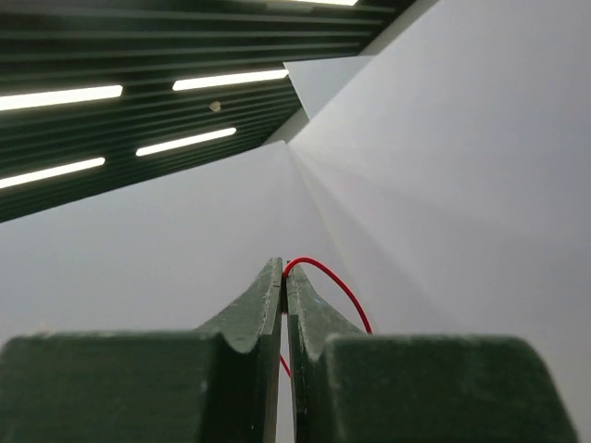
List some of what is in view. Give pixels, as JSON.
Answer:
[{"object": "red wire", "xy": [341, 282]}]

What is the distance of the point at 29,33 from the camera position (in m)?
1.622

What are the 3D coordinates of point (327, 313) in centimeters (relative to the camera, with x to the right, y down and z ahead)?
(0.8, 2.3, 8.9)

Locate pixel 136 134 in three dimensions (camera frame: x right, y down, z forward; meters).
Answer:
(-1.355, -0.737, 3.062)

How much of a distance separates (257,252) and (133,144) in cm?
278.5

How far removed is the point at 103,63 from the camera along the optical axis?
6.844 ft

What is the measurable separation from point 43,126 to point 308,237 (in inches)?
88.72

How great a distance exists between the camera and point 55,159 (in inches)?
107.81

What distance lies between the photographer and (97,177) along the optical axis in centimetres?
336.7

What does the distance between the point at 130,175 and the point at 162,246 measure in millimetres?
3325

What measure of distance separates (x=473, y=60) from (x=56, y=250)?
0.768m

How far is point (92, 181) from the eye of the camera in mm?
3365

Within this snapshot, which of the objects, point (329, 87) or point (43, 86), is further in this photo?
point (43, 86)

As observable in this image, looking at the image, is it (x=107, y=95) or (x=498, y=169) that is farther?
(x=107, y=95)

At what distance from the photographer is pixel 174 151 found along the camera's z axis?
3.768 metres

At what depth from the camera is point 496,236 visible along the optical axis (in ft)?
2.171

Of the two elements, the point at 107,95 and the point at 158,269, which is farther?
the point at 107,95

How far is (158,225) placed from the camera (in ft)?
2.462
